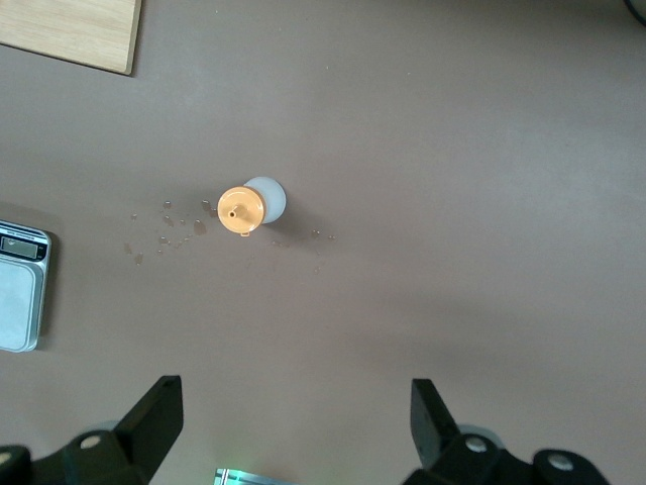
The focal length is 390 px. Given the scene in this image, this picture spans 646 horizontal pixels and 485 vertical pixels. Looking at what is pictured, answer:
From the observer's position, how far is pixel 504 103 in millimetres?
574

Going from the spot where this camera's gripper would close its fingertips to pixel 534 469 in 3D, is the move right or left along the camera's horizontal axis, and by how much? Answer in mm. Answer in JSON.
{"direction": "right", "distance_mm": 64}

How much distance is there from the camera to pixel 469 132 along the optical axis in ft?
1.91

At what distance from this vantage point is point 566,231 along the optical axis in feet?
2.00

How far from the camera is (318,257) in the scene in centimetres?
61.8

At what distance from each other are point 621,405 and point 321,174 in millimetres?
640

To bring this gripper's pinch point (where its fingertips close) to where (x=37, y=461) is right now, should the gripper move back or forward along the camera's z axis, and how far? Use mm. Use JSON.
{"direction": "back", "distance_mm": 61}

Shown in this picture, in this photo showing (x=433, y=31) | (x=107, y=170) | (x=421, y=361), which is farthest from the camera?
(x=421, y=361)

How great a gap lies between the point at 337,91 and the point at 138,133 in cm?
30.5

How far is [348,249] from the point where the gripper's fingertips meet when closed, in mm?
457

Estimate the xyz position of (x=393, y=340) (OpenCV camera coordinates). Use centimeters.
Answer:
(11.1, 15.7, 64.3)

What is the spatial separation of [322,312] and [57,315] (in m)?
0.44

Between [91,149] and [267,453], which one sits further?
[267,453]

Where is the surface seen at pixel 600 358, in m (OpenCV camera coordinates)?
(0.458, 0.190, 0.646)

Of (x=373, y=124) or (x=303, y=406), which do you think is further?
(x=303, y=406)

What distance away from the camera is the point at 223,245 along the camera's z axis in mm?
616

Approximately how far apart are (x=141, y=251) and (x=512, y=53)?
24.98 inches

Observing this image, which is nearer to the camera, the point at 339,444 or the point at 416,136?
the point at 416,136

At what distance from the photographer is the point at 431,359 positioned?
648 millimetres

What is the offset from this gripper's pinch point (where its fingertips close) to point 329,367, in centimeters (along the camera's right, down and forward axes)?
(1.7, 14.6, 48.9)

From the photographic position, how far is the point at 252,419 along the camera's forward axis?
2.206 feet

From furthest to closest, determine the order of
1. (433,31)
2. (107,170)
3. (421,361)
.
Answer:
(421,361) > (107,170) > (433,31)

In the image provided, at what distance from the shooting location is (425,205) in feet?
1.98

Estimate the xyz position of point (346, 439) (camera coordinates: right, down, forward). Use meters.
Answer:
(0.037, 0.339, 0.678)

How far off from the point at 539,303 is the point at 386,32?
0.48 meters

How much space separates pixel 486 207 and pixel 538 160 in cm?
10.4

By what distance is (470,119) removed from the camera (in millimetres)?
578
